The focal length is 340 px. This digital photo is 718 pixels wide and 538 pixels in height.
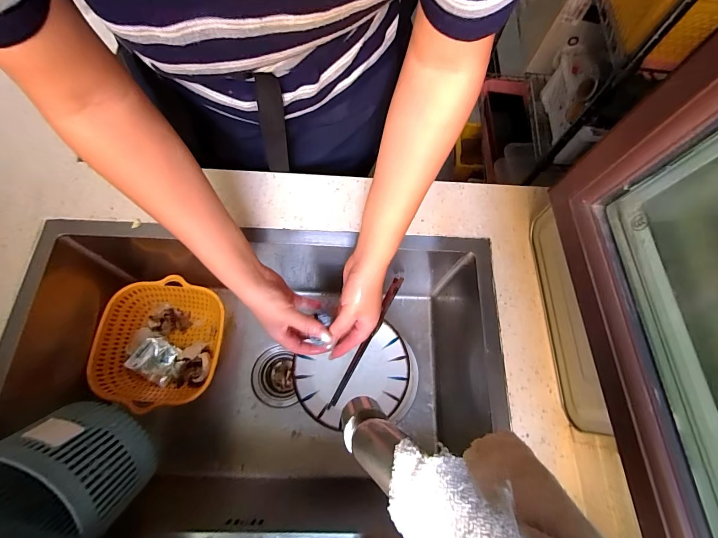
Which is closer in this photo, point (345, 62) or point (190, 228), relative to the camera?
point (190, 228)

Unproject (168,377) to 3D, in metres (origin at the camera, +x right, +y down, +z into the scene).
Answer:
(-0.341, 0.195, 0.610)

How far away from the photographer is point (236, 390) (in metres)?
0.630

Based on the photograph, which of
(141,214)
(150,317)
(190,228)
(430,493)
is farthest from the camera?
(150,317)

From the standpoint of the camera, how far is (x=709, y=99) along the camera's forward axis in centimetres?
18.8

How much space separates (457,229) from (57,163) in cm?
61.8

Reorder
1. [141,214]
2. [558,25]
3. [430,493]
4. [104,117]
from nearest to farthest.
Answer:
[430,493], [104,117], [141,214], [558,25]

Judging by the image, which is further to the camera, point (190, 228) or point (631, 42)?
point (631, 42)

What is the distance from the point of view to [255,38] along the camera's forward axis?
0.274 metres

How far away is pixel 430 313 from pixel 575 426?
0.306 metres

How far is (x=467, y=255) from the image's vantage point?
51.4cm

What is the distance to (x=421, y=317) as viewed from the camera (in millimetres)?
675

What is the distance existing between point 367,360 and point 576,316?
34.3cm

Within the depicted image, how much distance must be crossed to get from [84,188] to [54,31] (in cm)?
32.3

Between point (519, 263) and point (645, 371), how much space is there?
0.919 ft

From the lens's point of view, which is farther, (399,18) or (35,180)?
(35,180)

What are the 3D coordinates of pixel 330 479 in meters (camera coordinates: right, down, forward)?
(-0.046, 0.345, 0.556)

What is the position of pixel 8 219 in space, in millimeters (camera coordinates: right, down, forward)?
(-496, -70, 481)

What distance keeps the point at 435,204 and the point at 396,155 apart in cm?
15.7

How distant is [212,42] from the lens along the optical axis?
0.882 ft

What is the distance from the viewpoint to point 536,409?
1.437 feet

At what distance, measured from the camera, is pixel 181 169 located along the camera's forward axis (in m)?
0.372

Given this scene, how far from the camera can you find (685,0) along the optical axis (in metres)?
0.440
